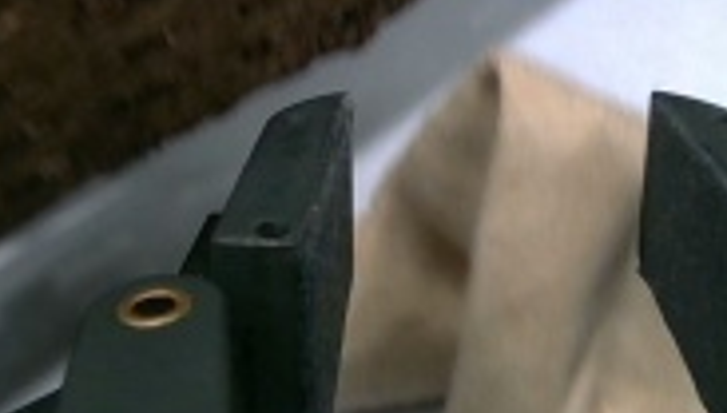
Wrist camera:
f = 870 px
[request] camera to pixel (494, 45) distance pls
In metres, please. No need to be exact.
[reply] approximately 0.20 metres
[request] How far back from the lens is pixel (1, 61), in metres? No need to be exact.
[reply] approximately 0.13 metres
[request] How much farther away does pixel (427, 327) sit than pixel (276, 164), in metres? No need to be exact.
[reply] approximately 0.06 metres
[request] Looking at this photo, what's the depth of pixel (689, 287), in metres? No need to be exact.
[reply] approximately 0.09 metres
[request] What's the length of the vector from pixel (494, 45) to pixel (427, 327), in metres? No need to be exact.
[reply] approximately 0.08 metres
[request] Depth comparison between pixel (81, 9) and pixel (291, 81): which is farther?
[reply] pixel (291, 81)
